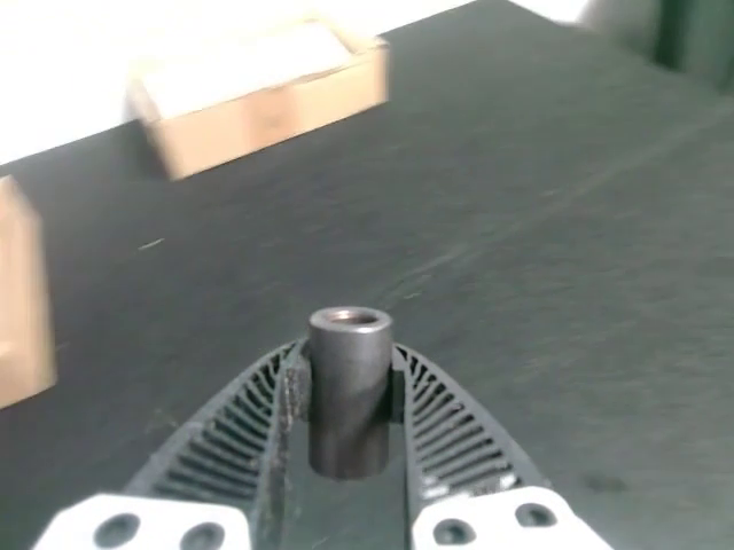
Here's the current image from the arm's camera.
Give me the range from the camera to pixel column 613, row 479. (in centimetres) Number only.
24.2
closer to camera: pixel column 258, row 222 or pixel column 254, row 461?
pixel column 254, row 461
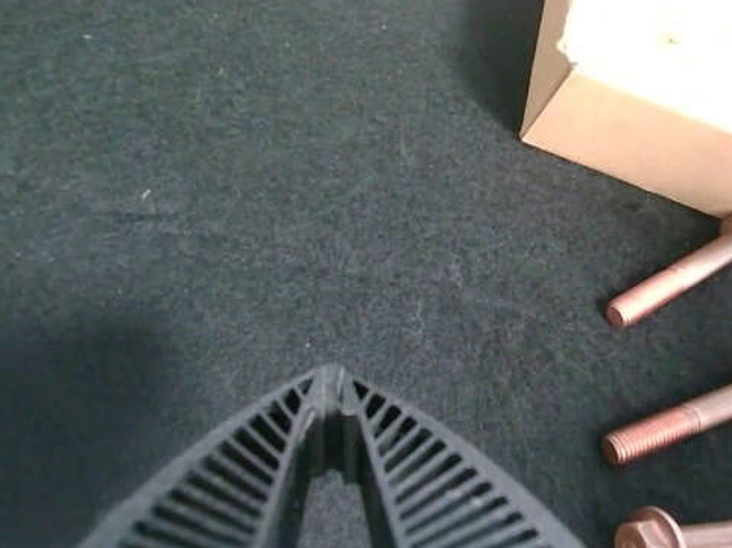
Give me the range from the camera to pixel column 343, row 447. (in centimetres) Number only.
11.8
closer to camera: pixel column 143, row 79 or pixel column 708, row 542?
pixel column 708, row 542
